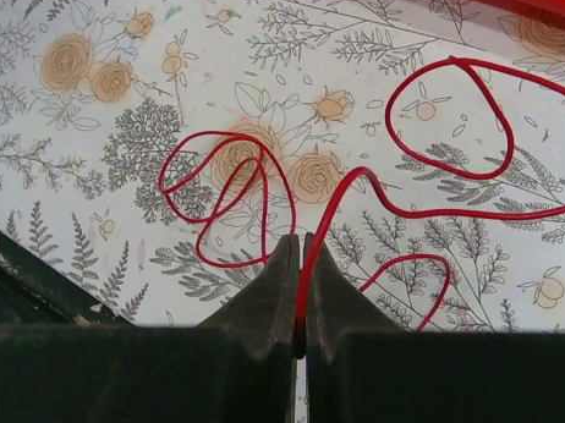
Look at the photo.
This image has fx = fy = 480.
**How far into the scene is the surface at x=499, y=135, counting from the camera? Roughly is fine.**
9 inches

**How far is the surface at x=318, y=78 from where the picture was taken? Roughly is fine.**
10 inches

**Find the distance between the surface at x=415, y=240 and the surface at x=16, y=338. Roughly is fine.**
8 inches

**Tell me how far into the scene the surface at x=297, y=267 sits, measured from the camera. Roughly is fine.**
5 inches

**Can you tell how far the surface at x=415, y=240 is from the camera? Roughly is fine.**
9 inches

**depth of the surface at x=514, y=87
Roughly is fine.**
9 inches

